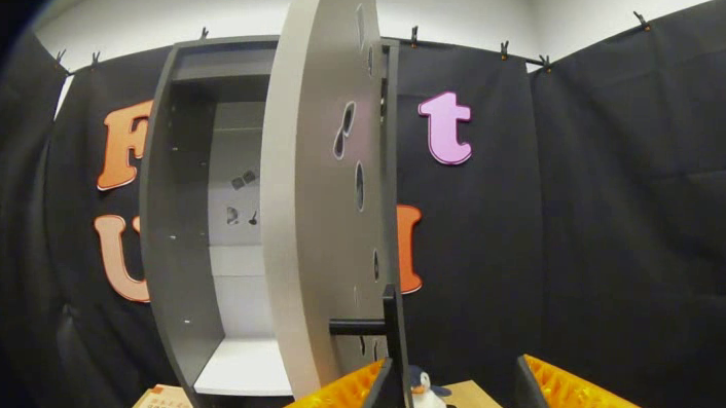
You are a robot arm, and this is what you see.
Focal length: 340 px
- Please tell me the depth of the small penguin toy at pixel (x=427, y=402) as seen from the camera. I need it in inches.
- 25.7 inches.
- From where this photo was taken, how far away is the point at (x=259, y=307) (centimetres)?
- 70.6 centimetres.
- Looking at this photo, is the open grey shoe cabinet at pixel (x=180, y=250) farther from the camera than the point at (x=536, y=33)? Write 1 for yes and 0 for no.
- 0
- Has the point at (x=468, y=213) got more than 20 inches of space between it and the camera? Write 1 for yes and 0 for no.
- 1
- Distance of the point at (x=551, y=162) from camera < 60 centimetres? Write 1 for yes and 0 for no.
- 0
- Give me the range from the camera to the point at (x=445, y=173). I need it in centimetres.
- 102.9 centimetres.
